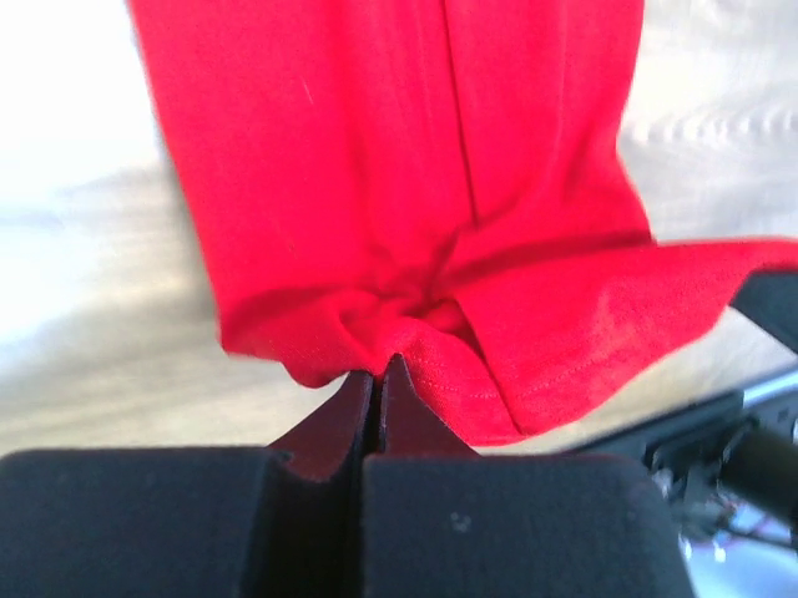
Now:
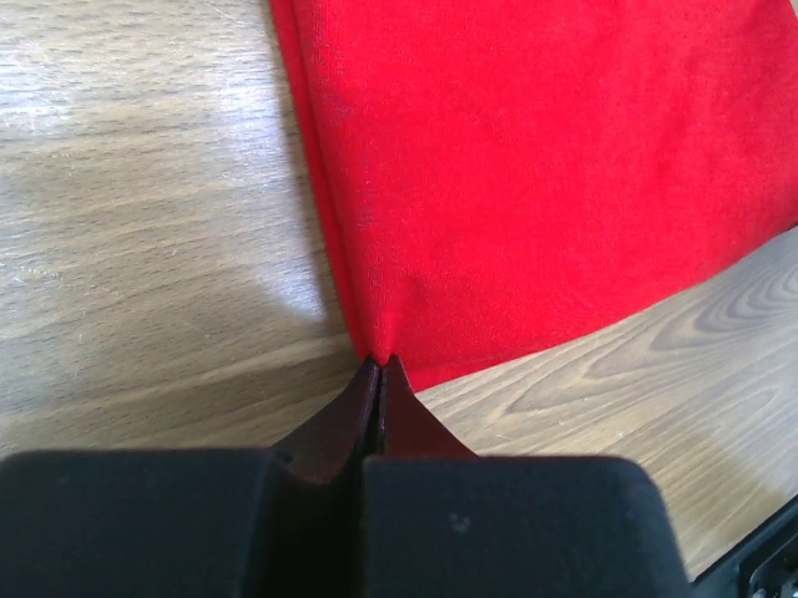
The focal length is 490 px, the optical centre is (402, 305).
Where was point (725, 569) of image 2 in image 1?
[629, 446]
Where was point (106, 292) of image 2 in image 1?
out of view
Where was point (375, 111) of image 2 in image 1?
out of view
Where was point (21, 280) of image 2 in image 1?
out of view
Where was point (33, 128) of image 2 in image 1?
out of view
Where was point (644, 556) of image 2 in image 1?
on the gripper
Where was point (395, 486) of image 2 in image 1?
on the gripper
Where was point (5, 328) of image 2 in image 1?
out of view
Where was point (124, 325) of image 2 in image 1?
out of view
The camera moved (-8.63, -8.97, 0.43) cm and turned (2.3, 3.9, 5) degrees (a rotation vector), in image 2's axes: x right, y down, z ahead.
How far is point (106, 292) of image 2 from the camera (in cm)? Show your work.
Match in image 1: out of view, so can't triangulate
Depth ≈ 11.3 cm
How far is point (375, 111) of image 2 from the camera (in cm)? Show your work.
Match in image 1: out of view, so can't triangulate
Depth ≈ 12.6 cm
